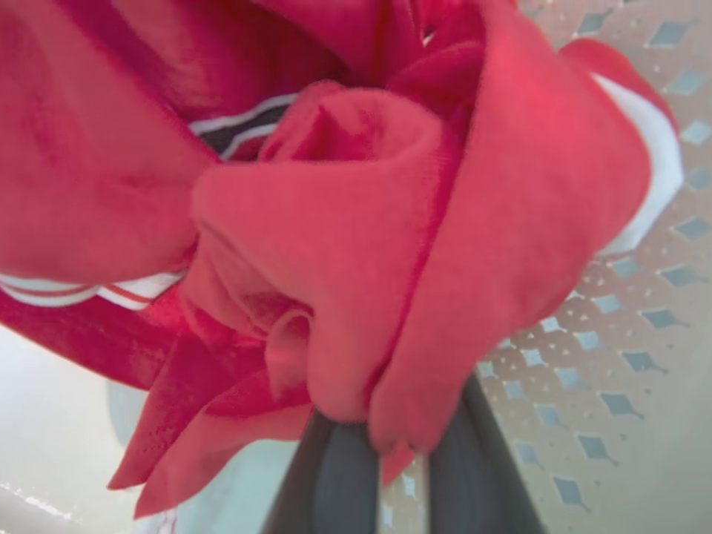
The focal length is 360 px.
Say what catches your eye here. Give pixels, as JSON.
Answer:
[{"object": "red clothing", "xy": [332, 245]}, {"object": "perforated basket wall", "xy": [629, 311]}]

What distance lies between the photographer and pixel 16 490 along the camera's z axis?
0.158 m

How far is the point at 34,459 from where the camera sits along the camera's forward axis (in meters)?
0.166

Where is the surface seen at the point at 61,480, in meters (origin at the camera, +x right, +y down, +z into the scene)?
(-0.135, 0.098, 0.166)

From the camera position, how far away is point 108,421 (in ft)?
0.570

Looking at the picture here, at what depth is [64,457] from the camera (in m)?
0.170

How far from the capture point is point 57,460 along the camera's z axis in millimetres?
169

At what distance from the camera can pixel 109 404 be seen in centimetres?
17.3

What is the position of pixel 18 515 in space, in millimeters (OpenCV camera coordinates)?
(-143, 105, 151)

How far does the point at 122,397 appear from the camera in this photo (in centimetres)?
17.4

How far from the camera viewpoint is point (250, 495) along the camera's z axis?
0.171 m
